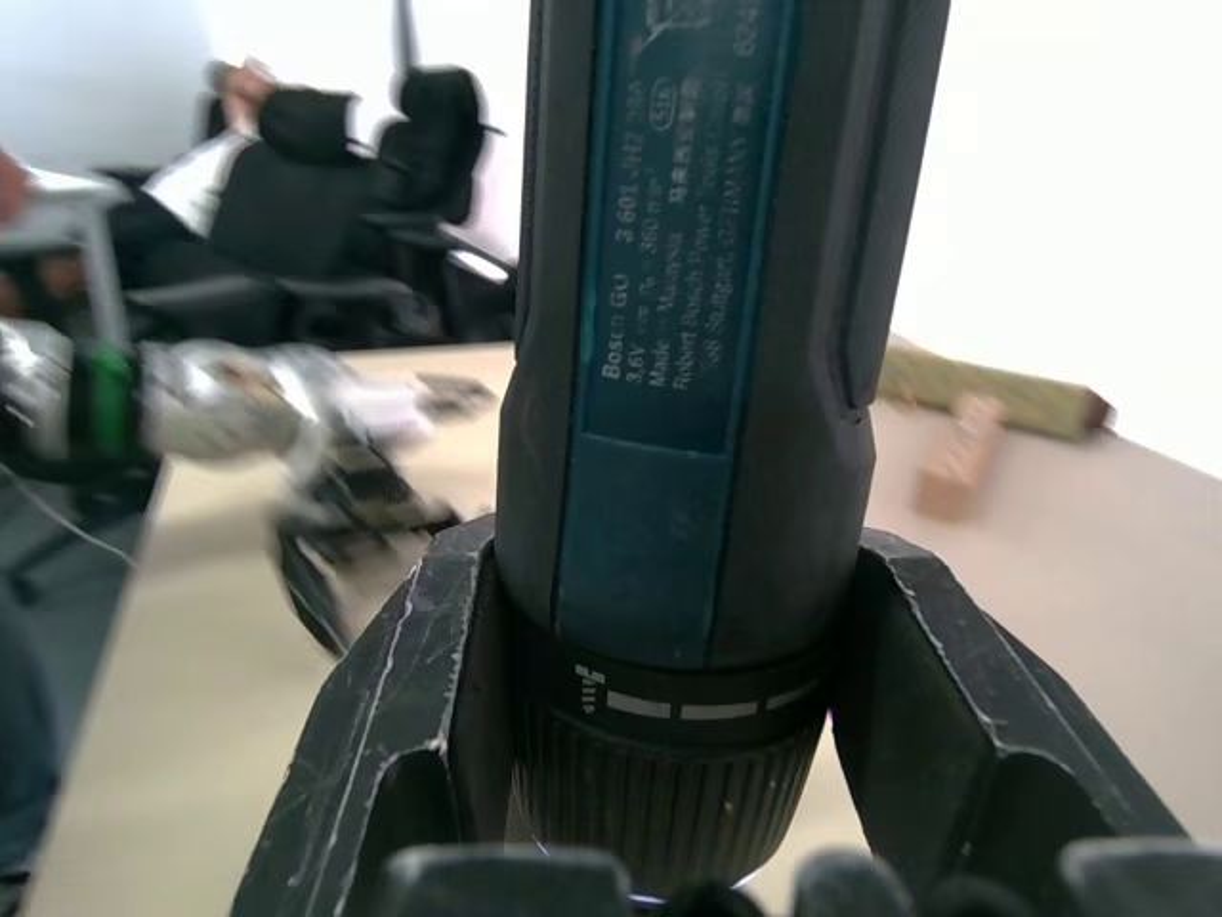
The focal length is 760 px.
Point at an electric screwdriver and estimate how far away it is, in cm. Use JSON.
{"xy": [718, 190], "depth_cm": 5.7}
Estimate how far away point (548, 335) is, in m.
0.063
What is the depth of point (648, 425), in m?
0.061
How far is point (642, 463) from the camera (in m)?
0.062
